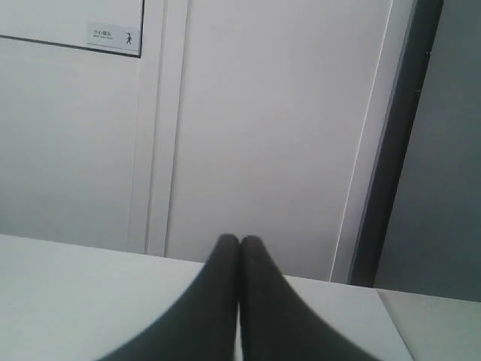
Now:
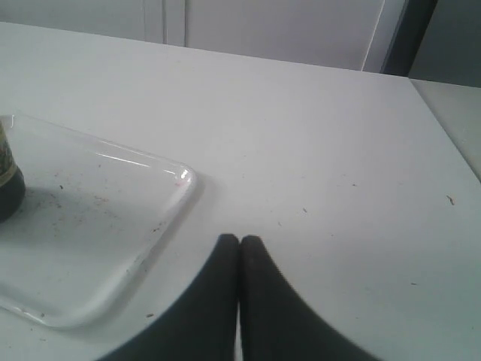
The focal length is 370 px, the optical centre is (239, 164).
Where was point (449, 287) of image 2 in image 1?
out of view
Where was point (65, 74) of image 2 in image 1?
[44, 304]
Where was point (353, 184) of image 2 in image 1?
out of view
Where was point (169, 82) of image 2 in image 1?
[145, 307]
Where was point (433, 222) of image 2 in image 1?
out of view
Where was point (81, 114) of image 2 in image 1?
out of view
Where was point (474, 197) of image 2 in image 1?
out of view
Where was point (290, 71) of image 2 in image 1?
hidden
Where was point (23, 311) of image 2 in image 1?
out of view
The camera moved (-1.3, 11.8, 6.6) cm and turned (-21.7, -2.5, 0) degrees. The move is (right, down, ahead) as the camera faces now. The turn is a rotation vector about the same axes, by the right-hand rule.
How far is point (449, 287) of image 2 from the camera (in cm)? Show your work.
Same point in image 1: out of view, so can't triangulate
Depth by eye ≈ 31.4 cm
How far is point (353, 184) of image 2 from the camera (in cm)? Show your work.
Same point in image 1: out of view, so can't triangulate
Depth by eye ≈ 41.3 cm
